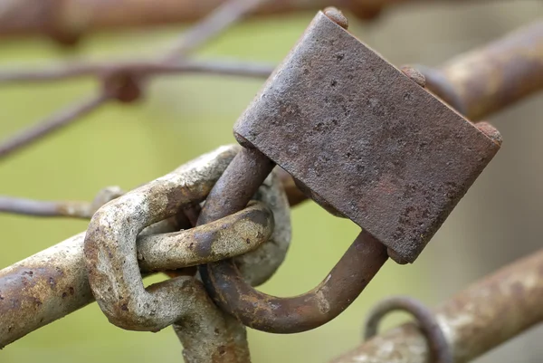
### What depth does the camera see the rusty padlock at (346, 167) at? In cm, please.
25.0 cm or so.

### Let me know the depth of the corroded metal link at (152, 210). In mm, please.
Around 251 mm.

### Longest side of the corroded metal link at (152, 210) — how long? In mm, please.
It measures roughly 45 mm.

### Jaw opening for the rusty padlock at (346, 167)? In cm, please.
Looks like 4.8 cm.

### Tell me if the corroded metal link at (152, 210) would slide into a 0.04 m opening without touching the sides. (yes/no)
Yes

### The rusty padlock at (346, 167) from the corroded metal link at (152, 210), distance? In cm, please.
approx 4.3 cm

